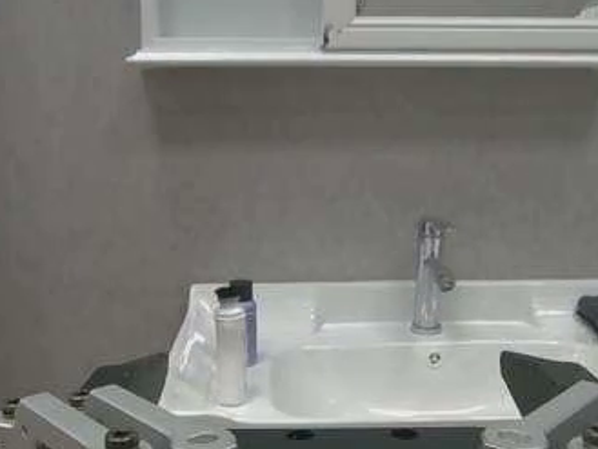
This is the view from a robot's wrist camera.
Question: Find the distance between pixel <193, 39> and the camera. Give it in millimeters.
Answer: Somewhere near 1129 millimetres.

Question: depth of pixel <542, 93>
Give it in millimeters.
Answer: Close to 1162 millimetres.

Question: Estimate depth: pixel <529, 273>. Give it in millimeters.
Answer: I'd estimate 1226 millimetres.

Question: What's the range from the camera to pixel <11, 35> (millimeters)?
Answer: Looks like 1136 millimetres.

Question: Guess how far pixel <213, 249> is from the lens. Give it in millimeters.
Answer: It's about 1206 millimetres away.

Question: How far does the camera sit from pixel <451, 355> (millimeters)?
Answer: Pixel <451, 355> sits about 1127 millimetres away.

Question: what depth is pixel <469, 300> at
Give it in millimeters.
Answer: Roughly 1215 millimetres.

